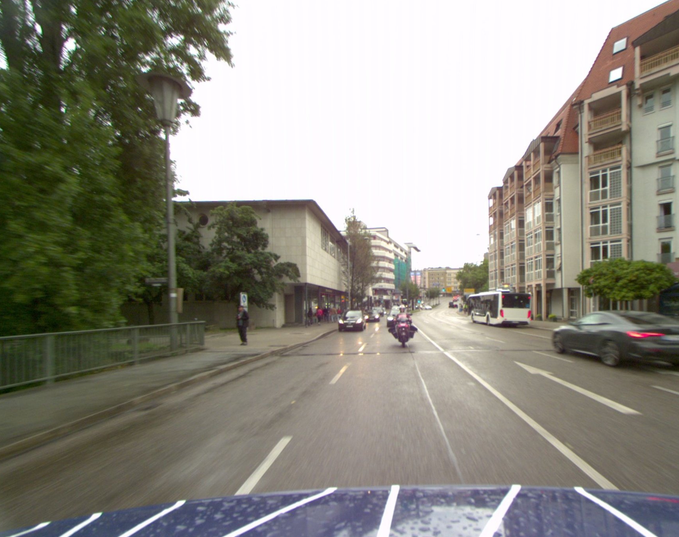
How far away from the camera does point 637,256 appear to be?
2410 centimetres

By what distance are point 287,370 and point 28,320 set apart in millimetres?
9015

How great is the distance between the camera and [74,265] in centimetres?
963

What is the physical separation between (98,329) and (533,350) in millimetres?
13922

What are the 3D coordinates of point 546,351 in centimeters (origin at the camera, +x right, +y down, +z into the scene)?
(741, 292, 1156)

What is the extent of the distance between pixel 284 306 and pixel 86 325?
19386 millimetres

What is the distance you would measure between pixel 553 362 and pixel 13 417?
11.2 metres

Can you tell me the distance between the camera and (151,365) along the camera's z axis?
12.2 metres

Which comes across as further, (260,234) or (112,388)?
(260,234)

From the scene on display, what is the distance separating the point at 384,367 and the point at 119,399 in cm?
589

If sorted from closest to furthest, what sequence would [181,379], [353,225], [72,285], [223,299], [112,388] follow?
[112,388]
[181,379]
[72,285]
[223,299]
[353,225]

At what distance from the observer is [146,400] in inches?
269

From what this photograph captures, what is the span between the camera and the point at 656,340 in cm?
620

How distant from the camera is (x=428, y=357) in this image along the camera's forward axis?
433 inches

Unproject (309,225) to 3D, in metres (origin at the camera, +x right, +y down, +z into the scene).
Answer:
(-2.13, -3.29, 29.29)

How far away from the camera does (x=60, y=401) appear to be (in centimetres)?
703

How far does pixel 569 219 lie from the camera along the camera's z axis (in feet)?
101

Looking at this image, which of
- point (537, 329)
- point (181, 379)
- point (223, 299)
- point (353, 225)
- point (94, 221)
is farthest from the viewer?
point (353, 225)

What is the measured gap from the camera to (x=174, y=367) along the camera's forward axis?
10485 mm

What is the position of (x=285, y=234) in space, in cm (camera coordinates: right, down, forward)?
(-387, -243, 2879)

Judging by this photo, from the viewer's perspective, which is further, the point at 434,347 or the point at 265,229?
the point at 265,229

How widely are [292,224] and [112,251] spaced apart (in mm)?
17237
